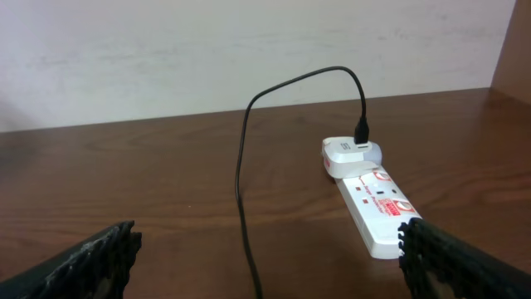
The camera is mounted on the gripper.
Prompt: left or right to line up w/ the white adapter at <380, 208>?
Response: right

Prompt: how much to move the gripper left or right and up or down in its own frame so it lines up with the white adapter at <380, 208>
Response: right: 12.5 cm / down: 10.6 cm

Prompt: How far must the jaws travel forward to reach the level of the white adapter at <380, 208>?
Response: 16.4 cm

